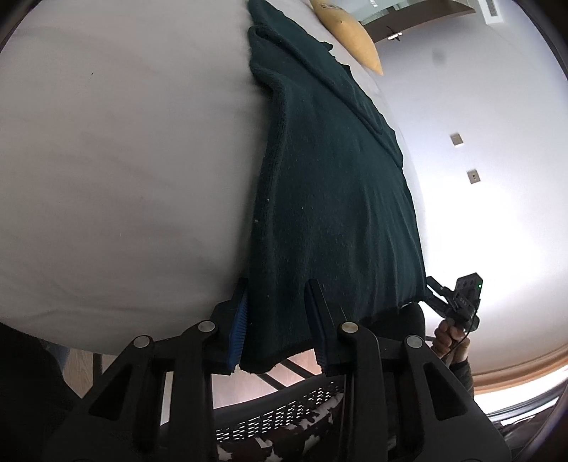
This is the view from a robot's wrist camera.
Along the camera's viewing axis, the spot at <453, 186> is 144.6 cm out.
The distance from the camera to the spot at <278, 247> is 12.4 cm.
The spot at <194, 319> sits 9.5 cm from the camera.
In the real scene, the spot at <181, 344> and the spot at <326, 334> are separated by 5.1 cm, point to point.
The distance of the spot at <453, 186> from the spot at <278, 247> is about 208.8 cm.
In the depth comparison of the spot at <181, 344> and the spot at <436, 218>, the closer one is the spot at <181, 344>.
